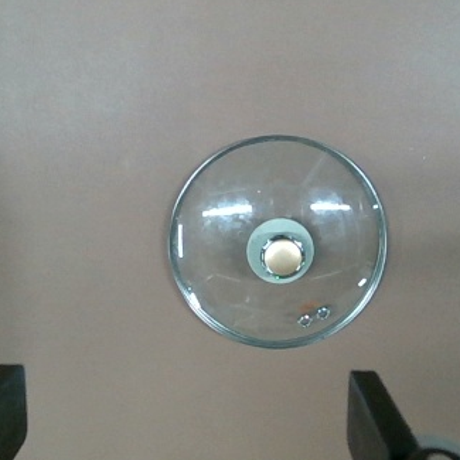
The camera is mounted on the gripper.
Figure out whether the lid at (279, 230) lies left or right of the hand.
1. right 2. left
-> 1
Is the gripper going to be short of the lid at (279, 230) even after moving 20cm in the direction it points?
1. Yes 2. No
-> 1
